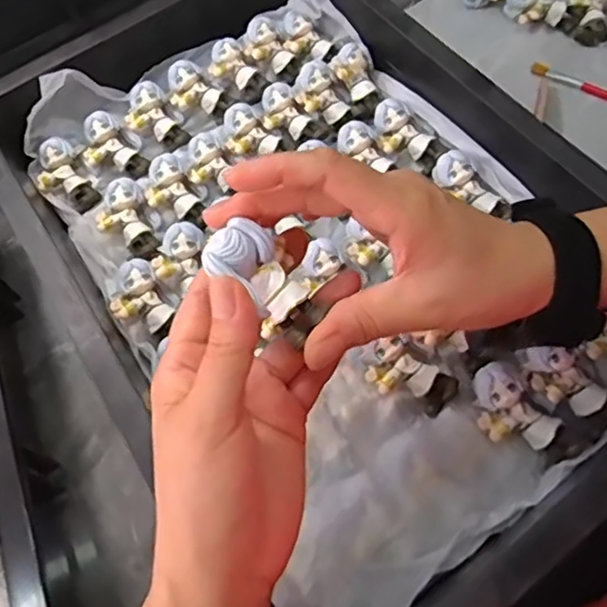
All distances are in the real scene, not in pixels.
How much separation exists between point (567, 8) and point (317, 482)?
0.434 meters

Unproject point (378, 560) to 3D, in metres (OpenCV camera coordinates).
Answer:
(0.039, 0.132, 0.368)

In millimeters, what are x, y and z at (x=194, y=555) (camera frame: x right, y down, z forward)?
(-39, 86, 241)

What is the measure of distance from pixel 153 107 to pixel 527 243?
318mm

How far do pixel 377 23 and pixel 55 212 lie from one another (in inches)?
11.07

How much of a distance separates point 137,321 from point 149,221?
8.0 centimetres

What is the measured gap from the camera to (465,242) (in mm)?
271

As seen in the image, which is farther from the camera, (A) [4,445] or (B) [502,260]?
(A) [4,445]

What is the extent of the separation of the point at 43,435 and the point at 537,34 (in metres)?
0.502

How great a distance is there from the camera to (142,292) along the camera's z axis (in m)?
0.413

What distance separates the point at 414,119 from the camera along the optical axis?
459 mm

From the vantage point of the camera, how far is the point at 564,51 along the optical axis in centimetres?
51.5

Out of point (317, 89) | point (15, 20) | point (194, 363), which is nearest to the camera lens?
point (194, 363)

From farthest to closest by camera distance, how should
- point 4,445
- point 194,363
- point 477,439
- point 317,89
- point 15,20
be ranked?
point 15,20 > point 317,89 > point 477,439 > point 4,445 > point 194,363

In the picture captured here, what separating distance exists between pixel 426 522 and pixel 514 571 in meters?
0.069

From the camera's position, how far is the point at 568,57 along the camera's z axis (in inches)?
20.16

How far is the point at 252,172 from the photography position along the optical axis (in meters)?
0.258

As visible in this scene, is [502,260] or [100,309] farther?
[100,309]

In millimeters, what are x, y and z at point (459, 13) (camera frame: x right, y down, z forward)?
(143, -265, 546)

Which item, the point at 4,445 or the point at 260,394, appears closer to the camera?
the point at 260,394

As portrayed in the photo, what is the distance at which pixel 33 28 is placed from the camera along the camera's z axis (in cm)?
54.6

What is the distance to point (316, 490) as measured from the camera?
1.286 feet

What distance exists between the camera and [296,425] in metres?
0.295
